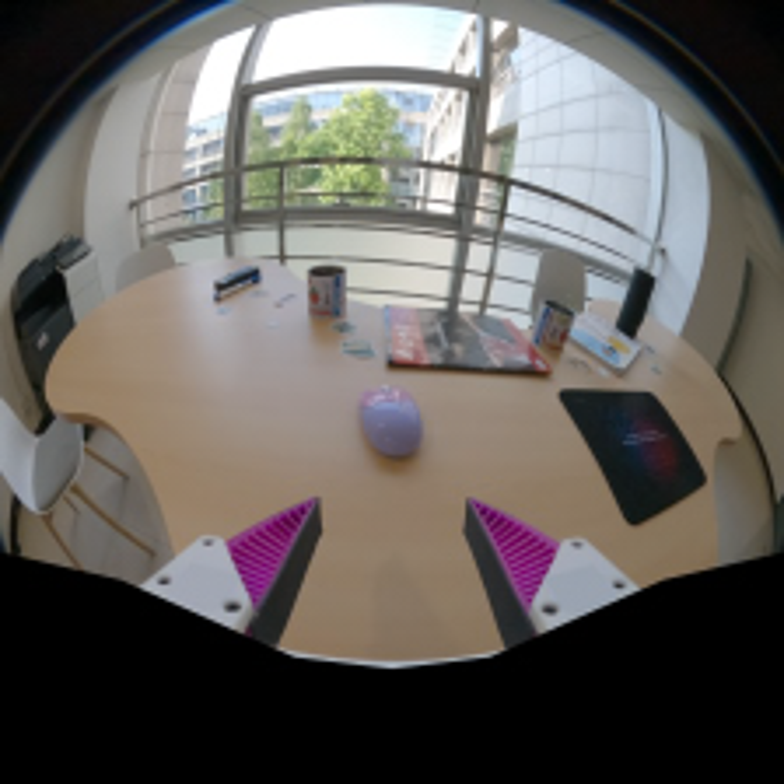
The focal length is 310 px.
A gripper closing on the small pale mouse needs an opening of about 5.8 centimeters.
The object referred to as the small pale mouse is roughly 8.2 centimeters long.
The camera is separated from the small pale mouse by 31.2 centimeters.
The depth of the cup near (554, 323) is 49.8 centimeters.
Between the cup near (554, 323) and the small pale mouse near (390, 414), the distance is 38.3 centimeters.
